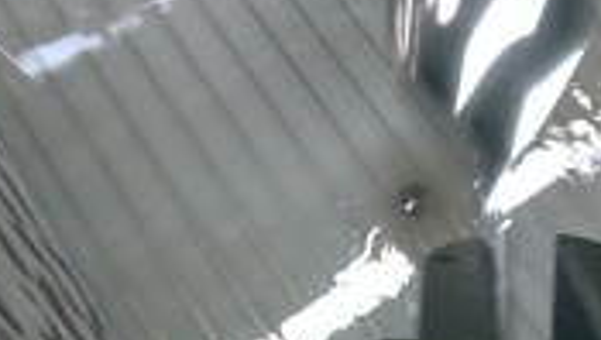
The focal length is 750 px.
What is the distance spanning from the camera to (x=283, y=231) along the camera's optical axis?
0.180 meters

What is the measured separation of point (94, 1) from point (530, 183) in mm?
120

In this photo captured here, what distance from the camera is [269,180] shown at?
7.30 inches

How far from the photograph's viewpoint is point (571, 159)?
180mm

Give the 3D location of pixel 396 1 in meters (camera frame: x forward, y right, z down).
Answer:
(0.202, 0.026, -0.044)

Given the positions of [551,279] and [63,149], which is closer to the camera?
[551,279]

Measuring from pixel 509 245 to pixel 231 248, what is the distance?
0.065 meters

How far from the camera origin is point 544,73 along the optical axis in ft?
0.621

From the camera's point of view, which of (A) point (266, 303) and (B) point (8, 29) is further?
(B) point (8, 29)

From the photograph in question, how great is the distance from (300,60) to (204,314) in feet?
0.225

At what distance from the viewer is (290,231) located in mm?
180

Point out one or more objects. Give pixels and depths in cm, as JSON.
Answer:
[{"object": "steel spoon", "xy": [496, 15], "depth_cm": 19.6}]

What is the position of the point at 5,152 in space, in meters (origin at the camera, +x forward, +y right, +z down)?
(0.193, -0.067, -0.003)

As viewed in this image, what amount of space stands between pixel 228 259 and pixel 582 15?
112mm

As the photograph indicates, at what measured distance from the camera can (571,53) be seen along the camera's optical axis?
0.191m

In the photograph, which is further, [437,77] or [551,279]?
[437,77]

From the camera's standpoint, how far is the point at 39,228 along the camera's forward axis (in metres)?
0.183

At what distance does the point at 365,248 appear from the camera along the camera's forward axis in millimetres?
176
